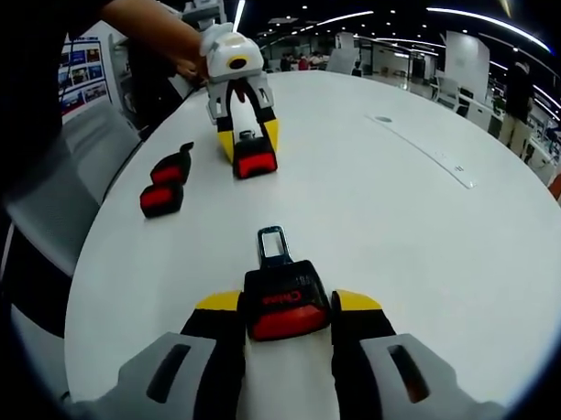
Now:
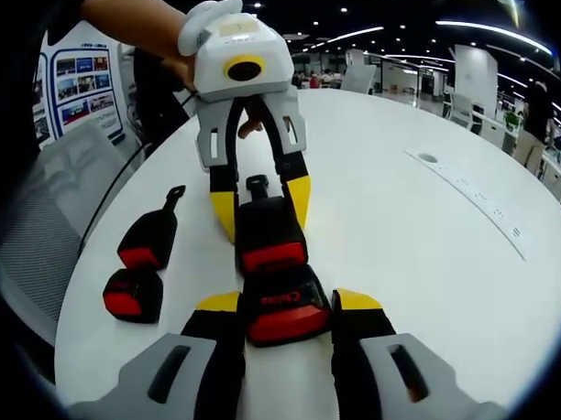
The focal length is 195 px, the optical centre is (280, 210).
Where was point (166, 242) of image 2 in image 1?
[186, 167]
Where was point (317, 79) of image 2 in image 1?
[306, 61]
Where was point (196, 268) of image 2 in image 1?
[208, 179]
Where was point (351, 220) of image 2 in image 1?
[310, 149]
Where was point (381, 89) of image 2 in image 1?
[371, 71]
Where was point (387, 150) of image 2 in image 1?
[350, 114]
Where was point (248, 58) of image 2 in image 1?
[240, 56]
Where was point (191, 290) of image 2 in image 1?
[204, 189]
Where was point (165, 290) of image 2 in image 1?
[185, 193]
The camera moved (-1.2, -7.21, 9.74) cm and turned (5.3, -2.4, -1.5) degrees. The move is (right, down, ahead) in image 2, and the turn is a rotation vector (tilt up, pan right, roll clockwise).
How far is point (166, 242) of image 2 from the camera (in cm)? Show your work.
In image 1: (186, 167)
Lens distortion: too large to triangulate
Estimated depth ~ 16.3 cm
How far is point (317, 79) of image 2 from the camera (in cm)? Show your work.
In image 1: (306, 61)
Lens distortion: too large to triangulate
Estimated depth ~ 465.6 cm
